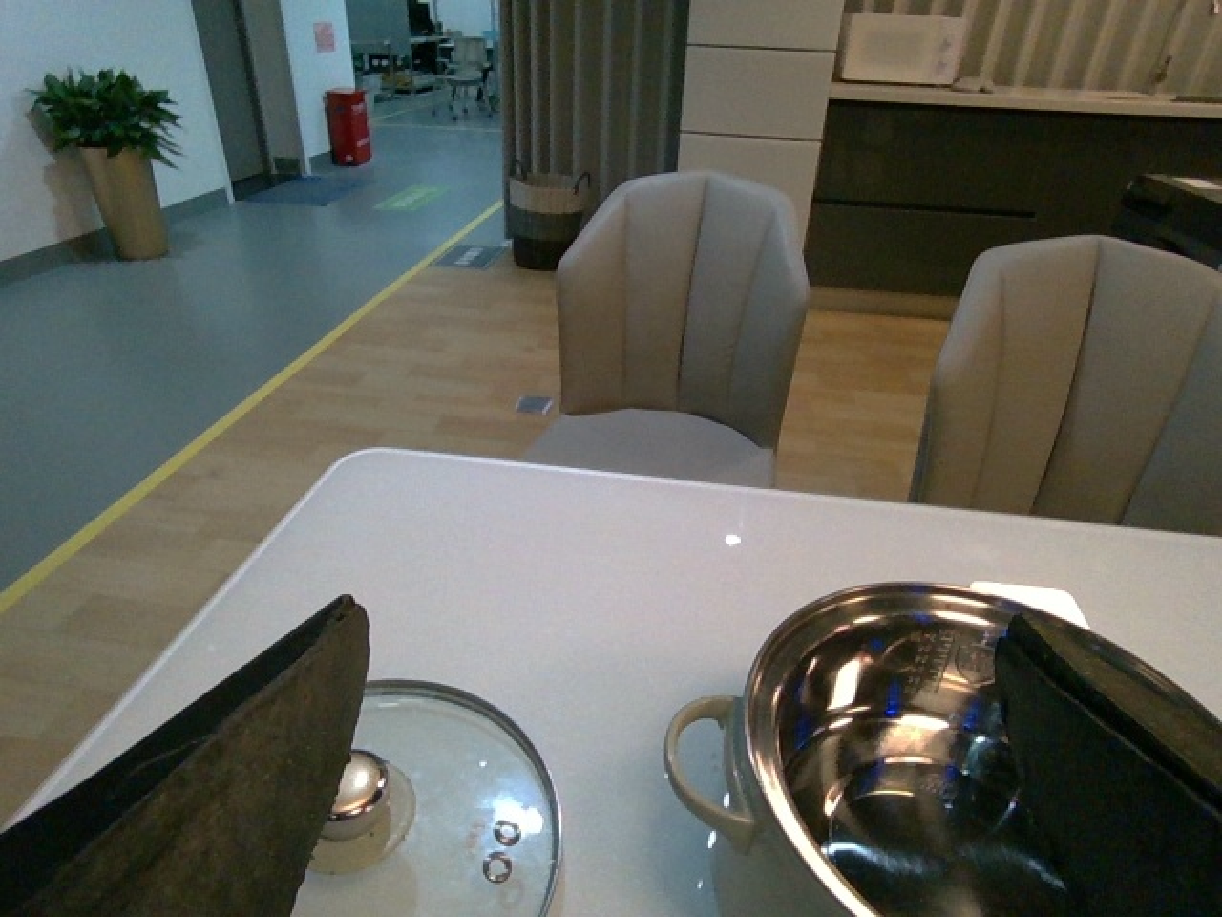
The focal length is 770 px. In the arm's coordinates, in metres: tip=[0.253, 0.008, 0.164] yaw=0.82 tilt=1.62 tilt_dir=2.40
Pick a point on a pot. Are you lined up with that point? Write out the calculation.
Pot: at (871, 778)
Where the gripper would land if lowered straight down: below the image
Error right in the image: about 0.152 m
Error up in the image: about 0.228 m
Image right, in the arm's axes = (cos(yaw), sin(yaw)) = (cos(0.82), sin(0.82)) = (0.682, 0.731)
Image up, in the arm's axes = (-sin(yaw), cos(yaw)) = (-0.731, 0.682)
Move = error right * image right + error up * image up = 0.152 * (0.682, 0.731) + 0.228 * (-0.731, 0.682) = (-0.063, 0.267) m
Target = tip + move = (0.253, 0.008) + (-0.063, 0.267) = (0.190, 0.275) m
Length of the move = sqrt((-0.063)^2 + 0.267^2) = 0.274 m
Lined up (within 0.02 m)? 0.274 >= 0.02, so no
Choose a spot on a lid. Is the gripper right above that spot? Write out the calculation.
Lid: at (478, 851)
Where the gripper would land if lowered straight down: below the image
Error right in the image: about -0.076 m
Error up in the image: about 0.210 m
Image right, in the arm's axes = (cos(yaw), sin(yaw)) = (cos(0.82), sin(0.82)) = (0.682, 0.731)
Image up, in the arm's axes = (-sin(yaw), cos(yaw)) = (-0.731, 0.682)
Move = error right * image right + error up * image up = -0.076 * (0.682, 0.731) + 0.210 * (-0.731, 0.682) = (-0.205, 0.088) m
Target = tip + move = (0.253, 0.008) + (-0.205, 0.088) = (0.048, 0.096) m
Length of the move = sqrt((-0.205)^2 + 0.088^2) = 0.223 m
Lined up (within 0.02 m)? 0.223 >= 0.02, so no
